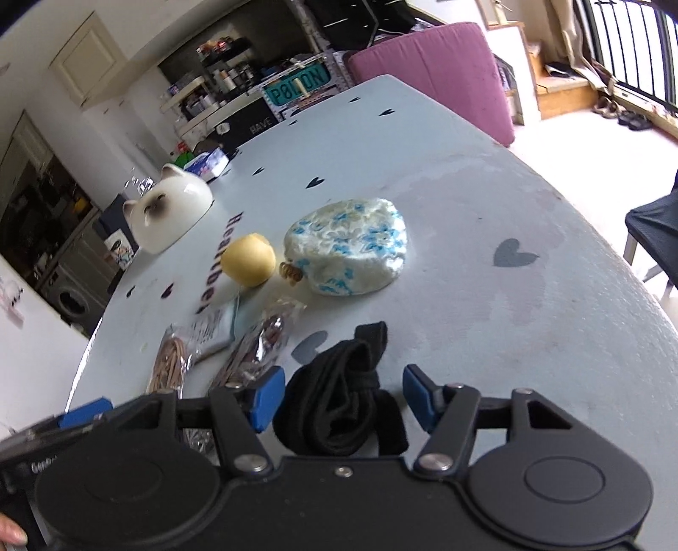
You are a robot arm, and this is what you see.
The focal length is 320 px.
What's the distance to the spot at pixel (440, 174) from the camera position? Roughly is fine.
Its depth is about 28 cm.
Work out how far the spot at pixel (324, 369) is from the camera's viewpoint. Roughly is fine.
Roughly 13 cm.
I'm checking: the spot at pixel (218, 54) further than 53 cm from the camera?
yep
What is the depth value of the spot at pixel (607, 266)? Roughly is fine.
About 14 cm.
Is the spot at pixel (612, 343) nearer the camera than the spot at pixel (366, 46) is?
yep
Camera distance of the spot at pixel (115, 355)? Roughly is fine.
Estimated at 35 cm.
How far is the spot at pixel (366, 46) away from the spot at pixel (218, 54)? Roughly is fine.
Estimated: 83 cm.
